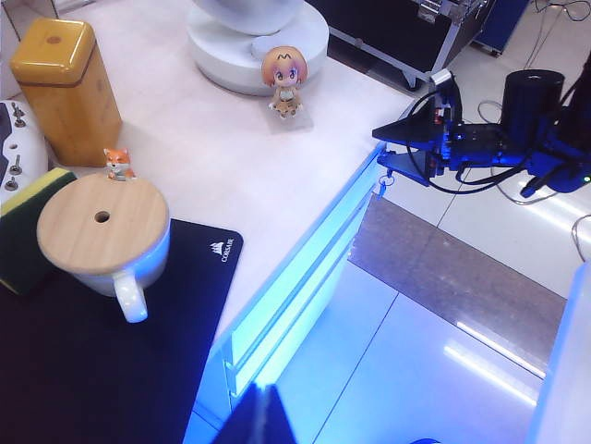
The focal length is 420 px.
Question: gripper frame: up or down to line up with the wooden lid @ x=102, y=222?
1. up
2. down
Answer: 2

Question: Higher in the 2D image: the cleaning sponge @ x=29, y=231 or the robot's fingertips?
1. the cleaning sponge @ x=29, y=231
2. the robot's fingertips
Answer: 1

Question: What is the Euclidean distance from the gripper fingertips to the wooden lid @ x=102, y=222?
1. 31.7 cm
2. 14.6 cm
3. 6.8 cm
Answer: 1

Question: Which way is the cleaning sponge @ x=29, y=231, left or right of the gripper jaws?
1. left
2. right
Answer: 1

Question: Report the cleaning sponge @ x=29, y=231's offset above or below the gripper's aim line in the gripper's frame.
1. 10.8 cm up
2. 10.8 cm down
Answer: 2

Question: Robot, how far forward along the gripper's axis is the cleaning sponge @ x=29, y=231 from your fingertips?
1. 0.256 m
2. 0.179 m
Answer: 1

